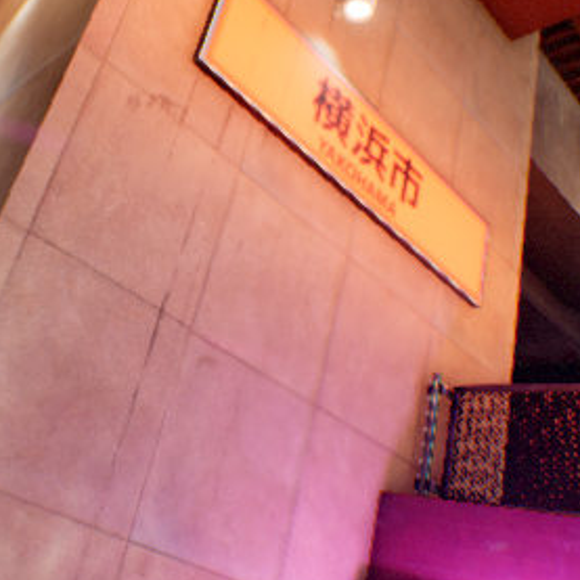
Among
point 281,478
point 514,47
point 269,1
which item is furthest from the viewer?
point 514,47

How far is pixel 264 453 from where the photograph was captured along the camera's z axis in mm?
5442

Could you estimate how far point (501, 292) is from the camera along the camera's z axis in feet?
29.2

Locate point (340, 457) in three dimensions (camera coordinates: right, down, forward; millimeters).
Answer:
(362, 1442, 6148)

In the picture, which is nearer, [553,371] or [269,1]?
[269,1]

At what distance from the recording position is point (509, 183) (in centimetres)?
954

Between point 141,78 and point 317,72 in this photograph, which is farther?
point 317,72

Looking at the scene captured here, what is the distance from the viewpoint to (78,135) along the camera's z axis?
4419mm

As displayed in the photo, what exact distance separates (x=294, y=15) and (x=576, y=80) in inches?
308

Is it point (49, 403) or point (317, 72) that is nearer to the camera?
point (49, 403)

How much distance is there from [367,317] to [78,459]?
3.39 metres

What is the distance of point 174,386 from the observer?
482cm

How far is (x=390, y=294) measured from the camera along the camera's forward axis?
7084mm

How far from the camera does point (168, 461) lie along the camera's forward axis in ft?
15.4

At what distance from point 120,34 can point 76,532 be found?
3.53 meters

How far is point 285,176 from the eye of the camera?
20.0 feet

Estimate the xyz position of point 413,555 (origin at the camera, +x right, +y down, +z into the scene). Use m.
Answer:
(0.93, 2.19, 6.04)

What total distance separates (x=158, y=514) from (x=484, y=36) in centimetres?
787

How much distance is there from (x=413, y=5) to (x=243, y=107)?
3.61 meters

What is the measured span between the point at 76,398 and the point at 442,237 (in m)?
4.87

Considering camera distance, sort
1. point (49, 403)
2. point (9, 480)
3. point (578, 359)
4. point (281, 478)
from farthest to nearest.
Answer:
point (578, 359) → point (281, 478) → point (49, 403) → point (9, 480)

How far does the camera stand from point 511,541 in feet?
18.5

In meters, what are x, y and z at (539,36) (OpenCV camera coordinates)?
(3.92, -4.22, 12.01)
